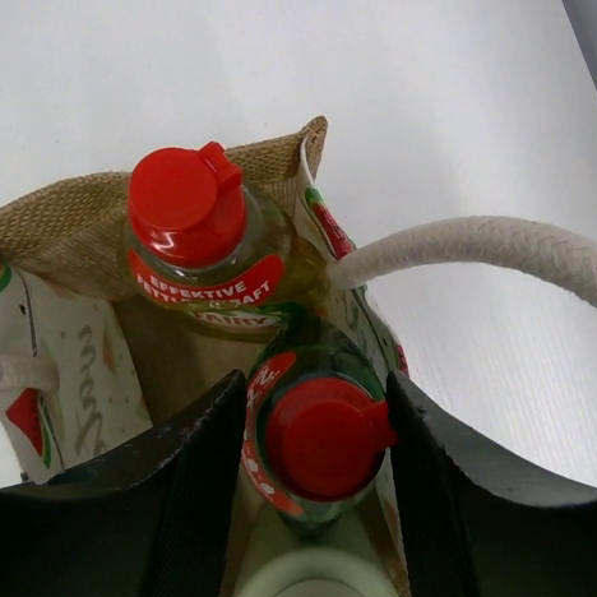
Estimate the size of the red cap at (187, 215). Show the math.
True size ≈ 3.1 cm
Opposite edges: (180, 148), (193, 267)
Size in the image = √((193 − 180)² + (267 − 148)²) = 120 px
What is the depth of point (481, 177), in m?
0.341
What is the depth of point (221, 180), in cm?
11.9
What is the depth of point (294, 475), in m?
0.119
